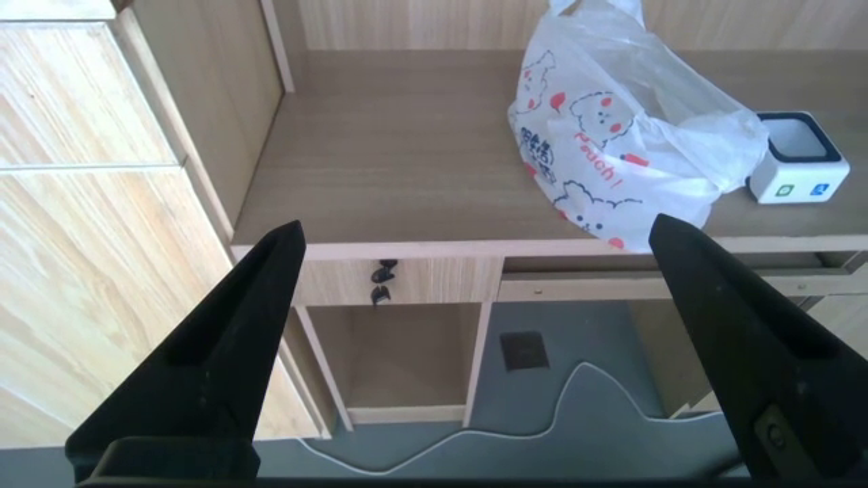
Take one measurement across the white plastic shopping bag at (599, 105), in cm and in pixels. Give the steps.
Real size ≈ 30.7 cm
Opposite edges: (531, 38), (709, 215)
Apparent size = sqrt((709 - 531)^2 + (215 - 38)^2) = 251 px
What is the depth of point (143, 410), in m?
0.074
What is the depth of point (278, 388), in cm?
76.6
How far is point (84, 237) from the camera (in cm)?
47.2
